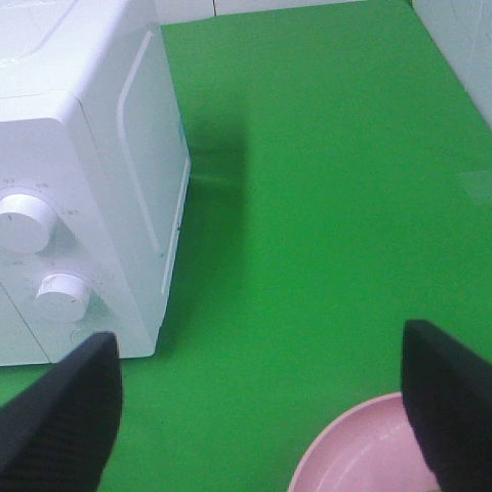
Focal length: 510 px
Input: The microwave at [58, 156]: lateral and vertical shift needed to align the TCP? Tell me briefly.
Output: 10.2 centimetres to the left and 0.8 centimetres up should do it.
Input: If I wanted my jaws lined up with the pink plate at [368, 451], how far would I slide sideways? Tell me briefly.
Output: That's 7.7 centimetres to the right.
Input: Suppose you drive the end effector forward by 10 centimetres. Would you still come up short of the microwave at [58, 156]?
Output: yes
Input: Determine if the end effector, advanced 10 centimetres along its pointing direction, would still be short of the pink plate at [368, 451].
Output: yes
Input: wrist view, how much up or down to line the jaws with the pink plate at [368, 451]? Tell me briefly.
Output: Estimate: 18.1 centimetres down.
